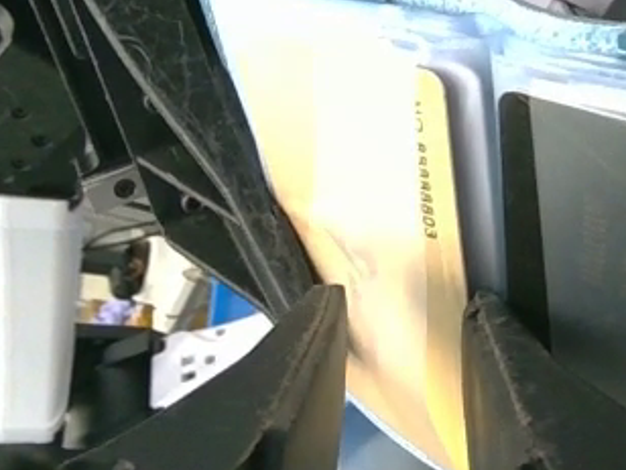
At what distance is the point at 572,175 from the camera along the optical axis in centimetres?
11.3

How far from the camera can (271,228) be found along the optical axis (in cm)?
17.9

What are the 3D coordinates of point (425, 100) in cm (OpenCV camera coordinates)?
(1.7, -1.9, 12.5)

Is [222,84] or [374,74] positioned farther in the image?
[222,84]

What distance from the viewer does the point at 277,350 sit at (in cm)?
11.1

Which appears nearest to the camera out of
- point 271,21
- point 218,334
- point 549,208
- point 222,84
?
point 549,208

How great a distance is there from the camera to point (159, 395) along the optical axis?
490 millimetres

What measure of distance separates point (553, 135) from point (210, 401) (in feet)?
0.180

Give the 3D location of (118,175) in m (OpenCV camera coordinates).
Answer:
(-0.049, -0.016, 0.236)

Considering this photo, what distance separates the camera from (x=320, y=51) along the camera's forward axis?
144 millimetres

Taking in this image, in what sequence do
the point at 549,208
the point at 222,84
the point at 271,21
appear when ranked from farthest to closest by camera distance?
1. the point at 222,84
2. the point at 271,21
3. the point at 549,208

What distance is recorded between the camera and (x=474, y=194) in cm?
12.7

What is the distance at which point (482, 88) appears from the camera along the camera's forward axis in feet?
0.388

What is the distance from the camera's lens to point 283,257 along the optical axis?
17.8 centimetres

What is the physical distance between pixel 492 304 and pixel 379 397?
0.180 feet

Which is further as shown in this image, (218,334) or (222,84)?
(218,334)

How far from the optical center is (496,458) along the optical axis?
0.310ft

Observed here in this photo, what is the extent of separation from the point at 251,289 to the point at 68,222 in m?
0.174

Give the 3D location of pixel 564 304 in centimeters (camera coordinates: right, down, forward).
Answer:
(3.7, 1.0, 12.5)

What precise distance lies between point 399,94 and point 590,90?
0.033 meters

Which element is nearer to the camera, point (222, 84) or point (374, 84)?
point (374, 84)

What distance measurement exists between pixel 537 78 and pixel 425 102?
0.019m

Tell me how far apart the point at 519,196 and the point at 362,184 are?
33 millimetres
